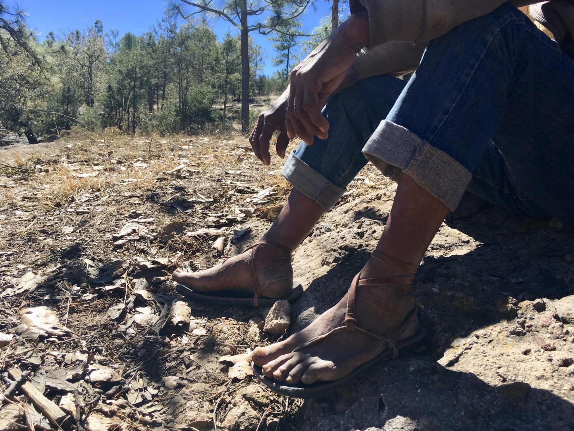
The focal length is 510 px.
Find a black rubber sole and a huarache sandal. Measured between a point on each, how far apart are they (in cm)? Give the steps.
Black rubber sole: at (339, 382), depth ≈ 70.1 cm
Huarache sandal: at (351, 327), depth ≈ 72.5 cm
Offset in the image plane ≈ 7.3 cm
Depth offset = 72.5 − 70.1 = 2.4 cm
Straight-line distance = √(offset in the image plane² + depth offset²) = √(7.3² + 2.4²) = 7.7 cm
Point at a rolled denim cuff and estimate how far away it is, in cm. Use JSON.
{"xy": [416, 162], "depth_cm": 64.9}
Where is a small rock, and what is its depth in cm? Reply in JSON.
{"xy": [278, 318], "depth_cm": 90.5}
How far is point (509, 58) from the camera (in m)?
0.676
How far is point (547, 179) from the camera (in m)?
0.761
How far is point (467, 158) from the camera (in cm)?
66.4
